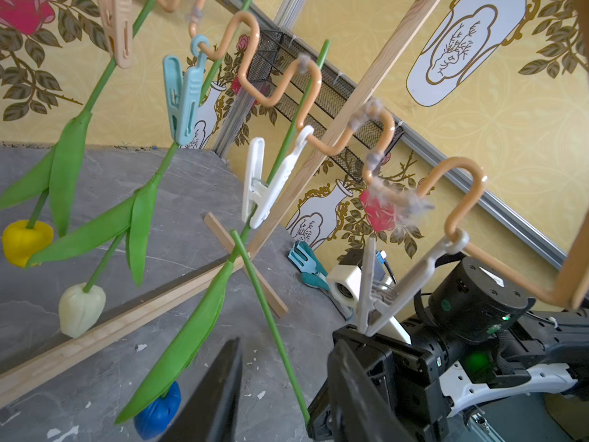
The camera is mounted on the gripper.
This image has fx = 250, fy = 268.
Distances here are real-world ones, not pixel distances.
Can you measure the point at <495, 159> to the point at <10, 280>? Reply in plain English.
That's roughly 88.4 centimetres.
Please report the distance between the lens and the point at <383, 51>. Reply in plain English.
The camera is 34.5 centimetres from the point at <383, 51>.
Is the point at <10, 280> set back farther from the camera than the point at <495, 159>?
no
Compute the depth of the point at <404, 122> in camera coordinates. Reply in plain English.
It's about 62.5 centimetres away.
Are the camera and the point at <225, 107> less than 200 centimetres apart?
yes
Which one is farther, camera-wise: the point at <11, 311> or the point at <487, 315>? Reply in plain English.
The point at <11, 311>, I'd say.
